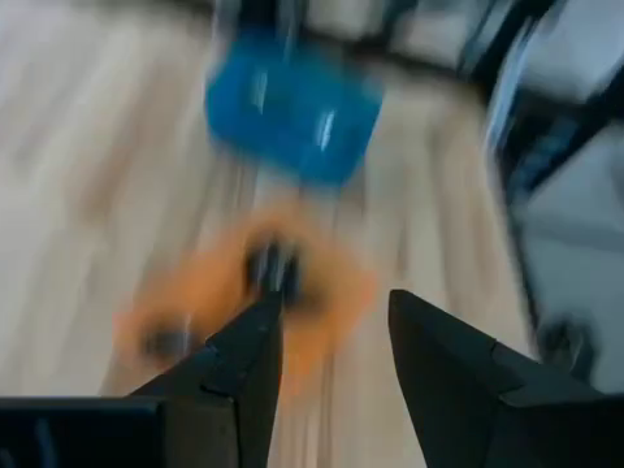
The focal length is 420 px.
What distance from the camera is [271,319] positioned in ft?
0.281

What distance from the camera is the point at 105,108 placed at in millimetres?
470

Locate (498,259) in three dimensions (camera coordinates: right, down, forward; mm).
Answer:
(218, 30, 496)

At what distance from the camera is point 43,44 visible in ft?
1.635

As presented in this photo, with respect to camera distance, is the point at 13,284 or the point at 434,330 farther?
the point at 13,284

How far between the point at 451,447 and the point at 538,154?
2.655 feet

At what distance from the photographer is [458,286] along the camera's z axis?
0.460 m

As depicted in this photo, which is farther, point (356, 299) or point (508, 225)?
point (508, 225)

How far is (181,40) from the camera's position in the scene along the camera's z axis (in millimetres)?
565

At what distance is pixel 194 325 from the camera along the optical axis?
0.360m

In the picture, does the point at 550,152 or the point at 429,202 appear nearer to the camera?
the point at 429,202

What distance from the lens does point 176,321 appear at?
36.0 cm

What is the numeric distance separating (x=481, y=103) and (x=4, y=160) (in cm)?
63.7

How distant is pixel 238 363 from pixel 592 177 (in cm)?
262.2

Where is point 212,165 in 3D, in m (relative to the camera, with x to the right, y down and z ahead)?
(-0.111, -0.076, 0.465)

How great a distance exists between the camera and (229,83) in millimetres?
482

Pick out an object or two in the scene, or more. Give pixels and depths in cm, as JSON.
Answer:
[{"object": "orange tray", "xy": [182, 324], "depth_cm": 35.9}]

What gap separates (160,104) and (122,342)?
288 millimetres
